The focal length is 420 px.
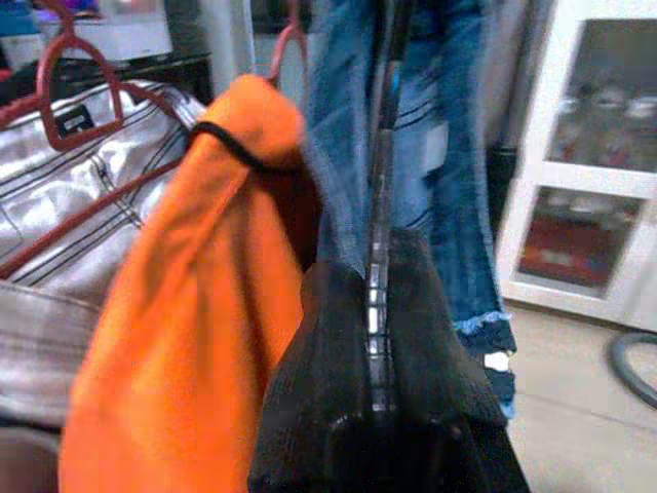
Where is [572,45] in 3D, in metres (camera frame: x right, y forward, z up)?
(0.507, 0.855, 0.422)

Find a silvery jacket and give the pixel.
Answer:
[72, 185]

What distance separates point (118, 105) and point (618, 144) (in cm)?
102.4

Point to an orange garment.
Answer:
(196, 298)

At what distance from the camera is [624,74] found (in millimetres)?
863

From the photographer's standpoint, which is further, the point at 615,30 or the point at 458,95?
the point at 615,30

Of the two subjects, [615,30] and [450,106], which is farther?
[615,30]

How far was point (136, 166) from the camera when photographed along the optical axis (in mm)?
301

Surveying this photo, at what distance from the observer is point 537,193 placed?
3.313ft

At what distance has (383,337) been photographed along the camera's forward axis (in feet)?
0.22

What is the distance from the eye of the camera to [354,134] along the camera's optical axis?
0.341 feet

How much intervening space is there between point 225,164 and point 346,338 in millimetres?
118

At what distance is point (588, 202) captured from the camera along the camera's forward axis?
3.240 ft

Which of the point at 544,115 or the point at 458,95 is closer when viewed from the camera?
the point at 458,95

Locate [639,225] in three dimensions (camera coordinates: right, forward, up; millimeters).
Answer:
(713, 943, 51)

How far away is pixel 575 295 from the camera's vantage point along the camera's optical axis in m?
1.07

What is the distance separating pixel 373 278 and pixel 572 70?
3.393 feet

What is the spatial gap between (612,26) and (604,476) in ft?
2.94

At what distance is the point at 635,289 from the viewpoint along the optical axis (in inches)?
39.53
